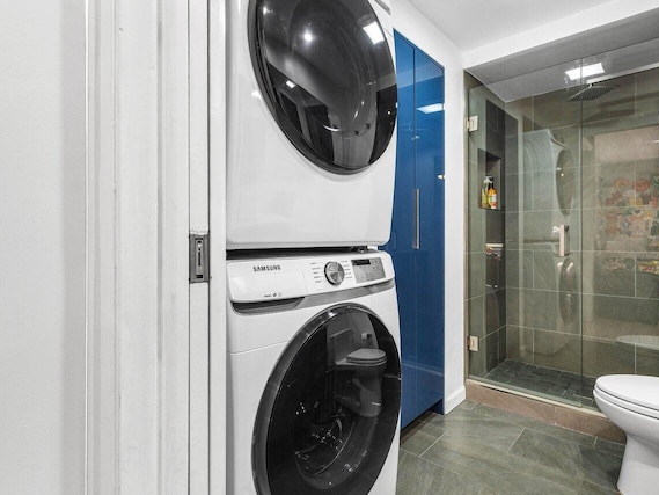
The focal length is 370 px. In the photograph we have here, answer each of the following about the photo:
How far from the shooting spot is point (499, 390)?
93.1 inches

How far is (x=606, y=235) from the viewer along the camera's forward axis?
241 centimetres

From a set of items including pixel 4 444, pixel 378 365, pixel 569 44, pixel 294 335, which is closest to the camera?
pixel 4 444

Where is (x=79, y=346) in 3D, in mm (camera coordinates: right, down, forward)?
(-424, 167, 645)

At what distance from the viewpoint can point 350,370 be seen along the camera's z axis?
0.99 m

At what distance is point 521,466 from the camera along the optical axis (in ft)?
5.60

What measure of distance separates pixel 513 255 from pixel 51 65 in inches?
112

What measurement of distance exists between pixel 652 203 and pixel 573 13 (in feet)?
3.98

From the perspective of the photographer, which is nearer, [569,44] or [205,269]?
[205,269]

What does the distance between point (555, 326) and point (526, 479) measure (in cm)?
136

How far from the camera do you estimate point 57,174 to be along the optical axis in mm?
634

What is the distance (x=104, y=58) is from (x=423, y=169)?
1.66 meters

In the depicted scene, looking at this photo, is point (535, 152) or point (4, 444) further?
point (535, 152)

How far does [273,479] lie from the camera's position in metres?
0.80

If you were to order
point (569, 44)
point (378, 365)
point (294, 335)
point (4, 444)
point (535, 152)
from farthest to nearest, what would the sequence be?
point (535, 152) > point (569, 44) > point (378, 365) > point (294, 335) > point (4, 444)

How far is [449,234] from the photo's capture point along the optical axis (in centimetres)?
229

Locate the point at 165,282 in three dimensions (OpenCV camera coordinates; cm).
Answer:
(-27, 6, 63)

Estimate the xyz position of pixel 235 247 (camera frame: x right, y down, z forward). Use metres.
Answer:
(-0.20, 0.00, 0.78)

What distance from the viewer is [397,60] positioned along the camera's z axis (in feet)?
5.99

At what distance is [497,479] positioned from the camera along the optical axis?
1.62 meters

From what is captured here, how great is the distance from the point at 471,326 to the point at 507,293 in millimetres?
503

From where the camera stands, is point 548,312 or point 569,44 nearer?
point 569,44

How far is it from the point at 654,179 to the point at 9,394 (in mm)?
2985
